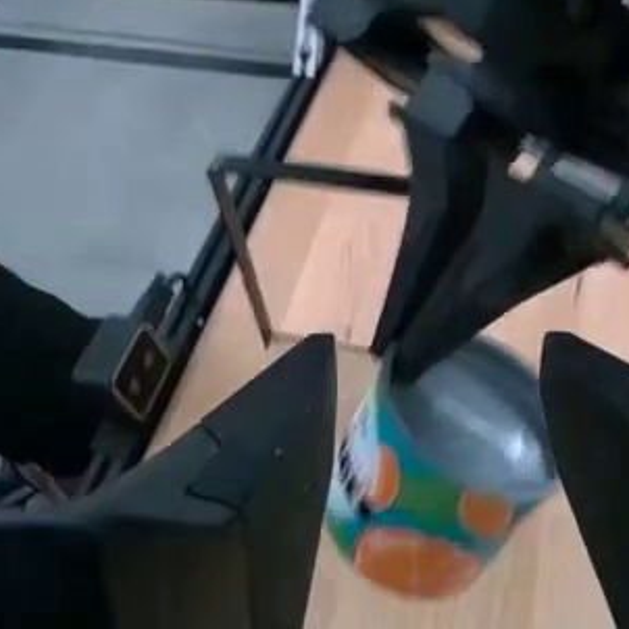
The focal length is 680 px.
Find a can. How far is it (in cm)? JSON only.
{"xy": [444, 461], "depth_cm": 18.9}
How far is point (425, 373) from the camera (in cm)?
21.4
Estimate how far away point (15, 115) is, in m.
1.722
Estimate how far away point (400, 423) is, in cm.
18.7
